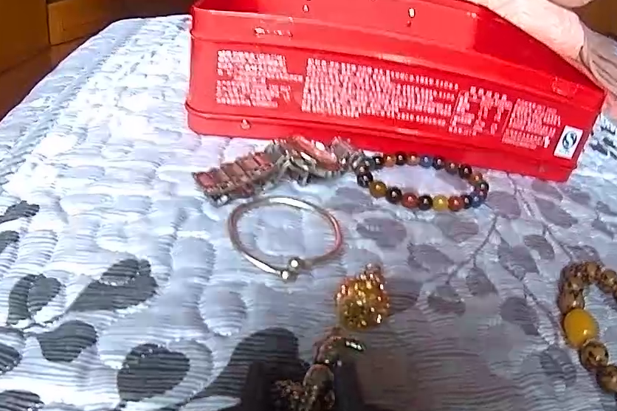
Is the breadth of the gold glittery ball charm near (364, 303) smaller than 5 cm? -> Yep.
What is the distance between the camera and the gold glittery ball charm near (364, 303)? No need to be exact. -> 15 cm.
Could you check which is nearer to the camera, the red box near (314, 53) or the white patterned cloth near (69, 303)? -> The white patterned cloth.
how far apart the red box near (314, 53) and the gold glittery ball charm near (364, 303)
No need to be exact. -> 13 cm.
